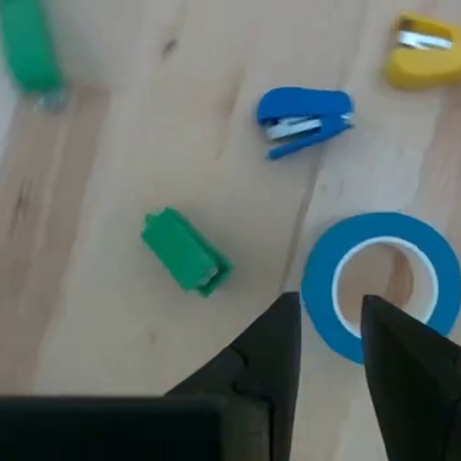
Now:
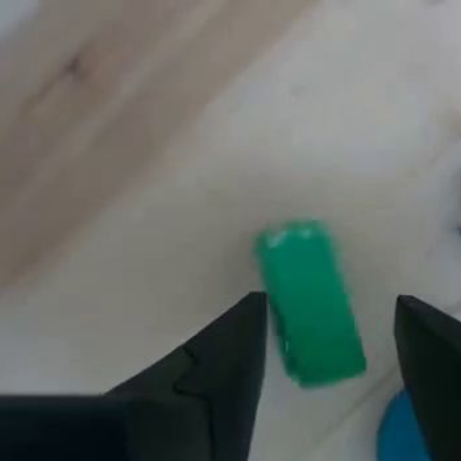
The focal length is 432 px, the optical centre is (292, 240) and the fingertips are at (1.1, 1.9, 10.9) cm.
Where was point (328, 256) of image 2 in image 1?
[181, 220]
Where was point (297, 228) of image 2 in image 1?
[153, 213]
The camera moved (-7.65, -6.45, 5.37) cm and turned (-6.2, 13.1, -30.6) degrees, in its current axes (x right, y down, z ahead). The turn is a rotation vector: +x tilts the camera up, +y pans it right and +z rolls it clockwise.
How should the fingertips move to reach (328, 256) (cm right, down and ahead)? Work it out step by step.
Match in image 1: (181, 220)
Lens distortion: small
Without the rotation = (181, 220) rotated by (6.2, -13.1, 30.6) degrees = (111, 84)
Parallax in x = 111 - 328 = -217 px
Pixels from centre = 111 - 292 = -181 px
Depth = (focal length * move right - pixels from centre * move ahead) / parallax = (432 * (-7.65) - (-181) * 5.37) / (-217) = (-3304.8 - (-971.97)) / (-217) = -2332.83 / (-217) = 10.8 cm
Right of the camera = (x - centre x) * depth / focal length = (328 - 292) * 10.8 / 432 = 0.9 cm
Down from the camera = (y - centre y) * depth / focal length = (256 - 240) * 10.8 / 432 = 0.4 cm
Offset = (right, down, depth) - fingertips = (0.9, 0.4, 10.8) - (1.1, 1.9, 10.9) = (-0.2, -1.5, -0.1) cm
Would closing now pinch that exact spot? maybe
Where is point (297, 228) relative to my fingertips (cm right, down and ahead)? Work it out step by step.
Match in image 1: (153, 213)
Lens distortion: small
Without the rotation = (153, 213) rotated by (6.2, -13.1, 30.6) degrees = (86, 59)
Parallax in x = 86 - 297 = -211 px
Pixels from centre = 86 - 292 = -206 px
Depth = (focal length * move right - pixels from centre * move ahead) / parallax = (432 * (-7.65) - (-206) * 5.37) / (-211) = (-3304.8 - (-1106.22)) / (-211) = -2198.58 / (-211) = 10.4 cm
Right of the camera = (x - centre x) * depth / focal length = (297 - 292) * 10.4 / 432 = 0.1 cm
Down from the camera = (y - centre y) * depth / focal length = (228 - 240) * 10.4 / 432 = -0.3 cm
Offset = (right, down, depth) - fingertips = (0.1, -0.3, 10.4) - (1.1, 1.9, 10.9) = (-1.0, -2.2, -0.5) cm
Would closing now pinch that exact spot? no
